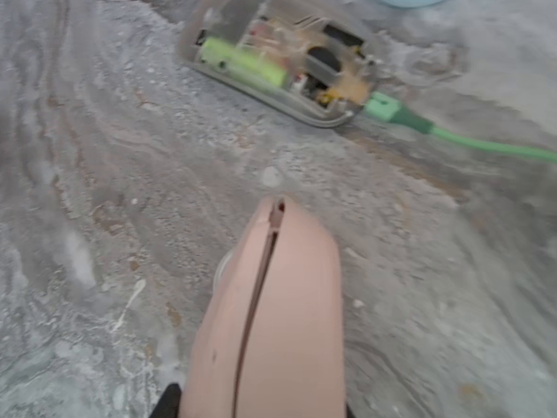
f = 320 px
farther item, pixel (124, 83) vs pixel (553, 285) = pixel (124, 83)
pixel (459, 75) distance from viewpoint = 161 mm
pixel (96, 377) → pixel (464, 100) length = 213 mm
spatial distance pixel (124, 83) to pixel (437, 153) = 171 mm
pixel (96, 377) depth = 147 mm
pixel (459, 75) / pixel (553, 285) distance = 94 mm
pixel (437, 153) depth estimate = 154 mm
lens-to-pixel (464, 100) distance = 158 mm
